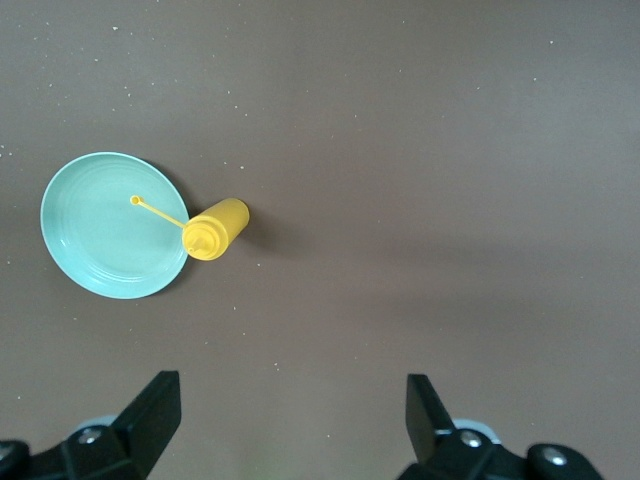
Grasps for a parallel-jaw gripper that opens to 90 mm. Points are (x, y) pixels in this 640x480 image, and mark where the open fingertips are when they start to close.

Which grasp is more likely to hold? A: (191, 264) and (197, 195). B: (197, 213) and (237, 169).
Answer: A

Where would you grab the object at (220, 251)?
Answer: [[206, 201], [215, 263]]

